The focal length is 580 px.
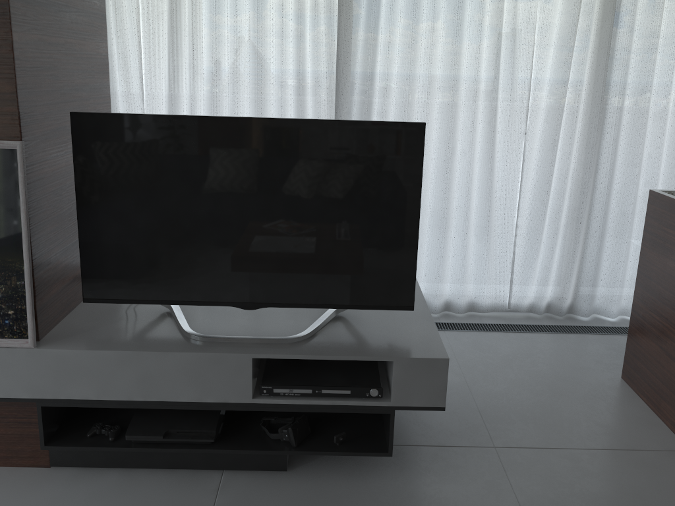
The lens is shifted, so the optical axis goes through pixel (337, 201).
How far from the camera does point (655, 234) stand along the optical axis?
2.65 metres

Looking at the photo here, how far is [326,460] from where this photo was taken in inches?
87.8

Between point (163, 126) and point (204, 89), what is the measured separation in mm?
1409

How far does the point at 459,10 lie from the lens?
317 cm

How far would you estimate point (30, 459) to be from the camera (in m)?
2.13

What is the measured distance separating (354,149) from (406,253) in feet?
1.41

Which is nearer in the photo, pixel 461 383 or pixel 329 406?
pixel 329 406

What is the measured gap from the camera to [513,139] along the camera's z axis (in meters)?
3.37

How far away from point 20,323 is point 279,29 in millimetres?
2020

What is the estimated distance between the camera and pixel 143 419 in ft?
6.97

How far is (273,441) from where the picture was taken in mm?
2123

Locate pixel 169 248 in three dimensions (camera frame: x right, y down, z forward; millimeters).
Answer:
(-610, 173, 2116)

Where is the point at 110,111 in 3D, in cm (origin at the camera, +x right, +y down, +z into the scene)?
(-103, -40, 263)

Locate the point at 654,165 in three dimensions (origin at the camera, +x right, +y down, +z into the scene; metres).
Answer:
(1.86, -0.21, 3.42)

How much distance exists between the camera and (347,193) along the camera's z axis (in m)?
2.08

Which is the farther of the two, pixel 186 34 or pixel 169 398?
pixel 186 34

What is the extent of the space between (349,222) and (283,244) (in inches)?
10.0

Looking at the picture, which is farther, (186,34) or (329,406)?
(186,34)

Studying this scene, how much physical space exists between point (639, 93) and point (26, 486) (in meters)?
3.49

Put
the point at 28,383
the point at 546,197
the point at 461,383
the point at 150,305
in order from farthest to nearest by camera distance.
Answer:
the point at 546,197, the point at 461,383, the point at 150,305, the point at 28,383

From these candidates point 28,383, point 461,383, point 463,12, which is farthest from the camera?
point 463,12

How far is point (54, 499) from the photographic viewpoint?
6.52 feet

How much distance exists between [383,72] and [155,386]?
2.07 m
